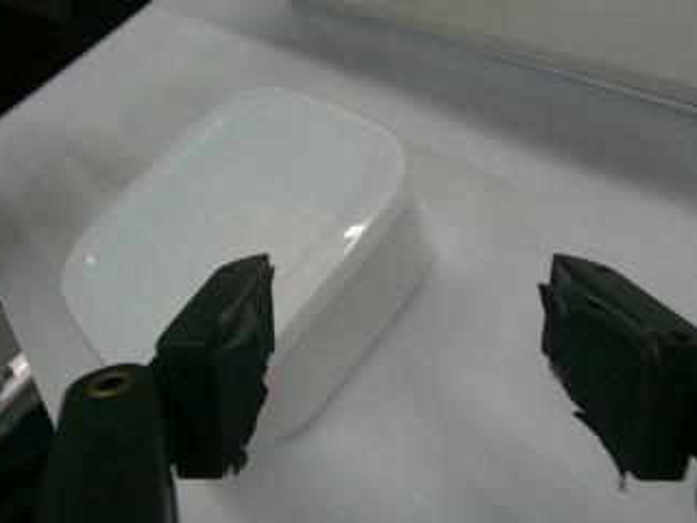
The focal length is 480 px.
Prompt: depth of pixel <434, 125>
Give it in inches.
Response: 9.9

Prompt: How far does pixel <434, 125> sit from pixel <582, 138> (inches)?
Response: 2.9

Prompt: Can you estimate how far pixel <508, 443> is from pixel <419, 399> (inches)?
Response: 1.4

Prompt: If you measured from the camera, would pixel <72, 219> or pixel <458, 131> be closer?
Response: pixel <458, 131>

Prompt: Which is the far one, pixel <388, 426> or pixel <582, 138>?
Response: pixel <582, 138>

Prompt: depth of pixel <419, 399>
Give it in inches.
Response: 7.2

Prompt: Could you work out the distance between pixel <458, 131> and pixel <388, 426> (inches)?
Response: 5.9

